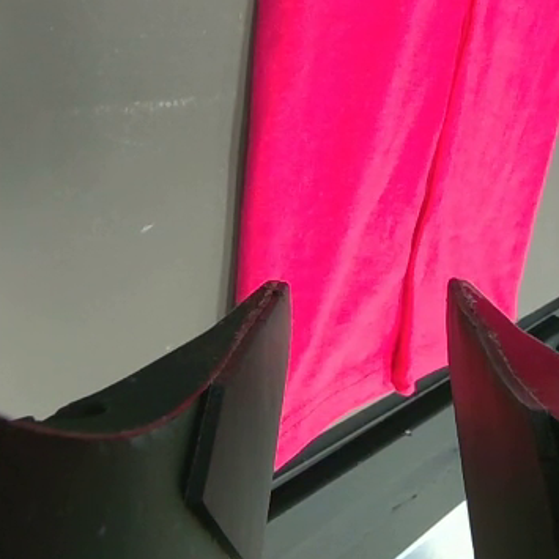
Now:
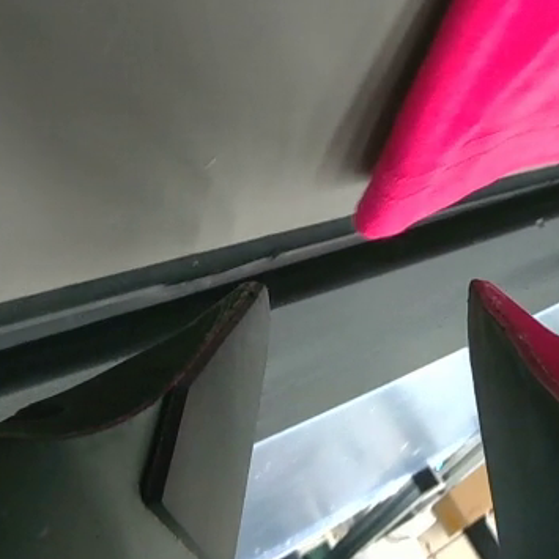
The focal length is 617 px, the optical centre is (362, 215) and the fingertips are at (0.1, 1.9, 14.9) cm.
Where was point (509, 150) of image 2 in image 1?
[326, 408]
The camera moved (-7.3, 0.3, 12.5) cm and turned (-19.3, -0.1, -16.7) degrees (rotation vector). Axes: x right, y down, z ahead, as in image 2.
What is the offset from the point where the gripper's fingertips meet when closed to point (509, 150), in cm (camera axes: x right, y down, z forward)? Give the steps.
Same point in image 1: (326, 408)
Lens distortion: small
Without the rotation = (326, 408) rotated by (19.3, 0.1, 16.7) degrees = (306, 180)
Disparity in x = 306 - 509 = -203 px
Pixels from centre = 306 - 362 = -56 px
Depth = (focal length · move right - pixels from centre · move ahead) / disparity = (617 · (-7.3) - (-56) · 12.5) / (-203) = (-4504.1 - (-700)) / (-203) = -3804.1 / (-203) = 18.7 cm
Right of the camera = (x - centre x) · depth / focal length = (509 - 362) · 18.7 / 617 = 4.5 cm
Down from the camera = (y - centre y) · depth / focal length = (150 - 215) · 18.7 / 617 = -2.0 cm
Offset = (right, down, depth) - fingertips = (4.5, -2.0, 18.7) - (0.1, 1.9, 14.9) = (4.4, -3.9, 3.8) cm
Between the fingers? no
